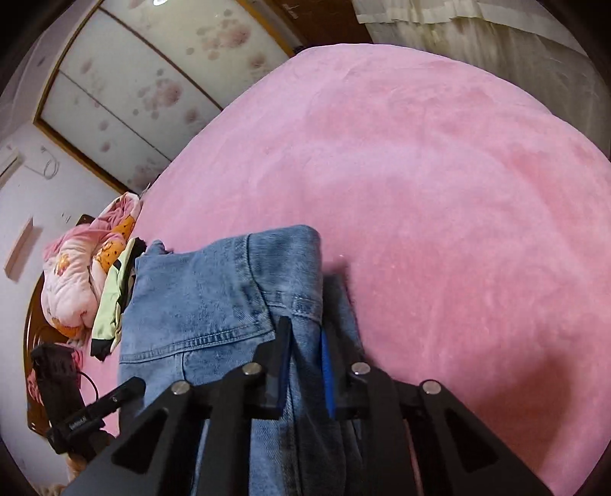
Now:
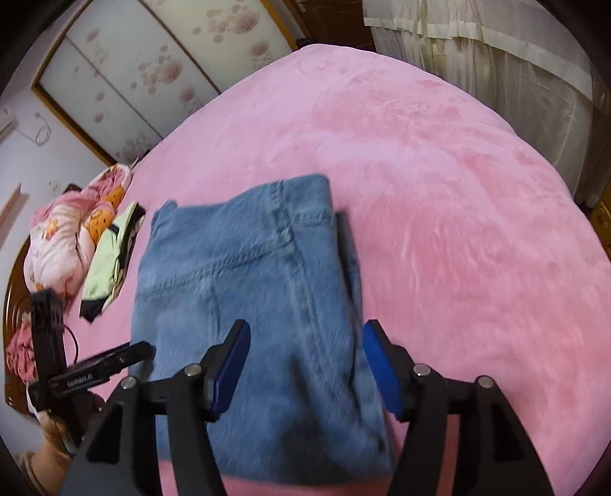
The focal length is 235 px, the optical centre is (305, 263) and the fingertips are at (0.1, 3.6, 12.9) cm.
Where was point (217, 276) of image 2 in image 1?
[188, 357]
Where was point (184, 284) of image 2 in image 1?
[160, 357]
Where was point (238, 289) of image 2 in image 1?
[212, 376]
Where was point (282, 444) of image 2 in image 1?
out of view
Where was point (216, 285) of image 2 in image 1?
[188, 368]
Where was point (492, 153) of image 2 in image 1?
[546, 149]
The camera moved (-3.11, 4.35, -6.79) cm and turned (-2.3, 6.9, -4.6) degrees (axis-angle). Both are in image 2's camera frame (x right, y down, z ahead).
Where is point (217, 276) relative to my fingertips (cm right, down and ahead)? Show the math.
Match in image 1: (188, 357)
Lens distortion: too large to triangulate
Estimated depth ≈ 20.9 cm
Right of the camera ≈ -8.2 cm
Down from the camera ≈ 1.2 cm
From the fingertips = (right, down, depth) - fingertips = (-8.2, 1.2, 20.9) - (0.1, 3.6, 12.9) = (-8.3, -2.4, 8.0) cm
Between the fingers? no
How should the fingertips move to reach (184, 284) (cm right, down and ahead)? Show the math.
Match in image 1: (160, 357)
Lens distortion: too large to triangulate
Estimated depth ≈ 22.1 cm
Right of the camera ≈ -12.6 cm
Down from the camera ≈ 2.1 cm
From the fingertips = (right, down, depth) - fingertips = (-12.6, 2.1, 22.1) - (0.1, 3.6, 12.9) = (-12.7, -1.5, 9.2) cm
Between the fingers? no
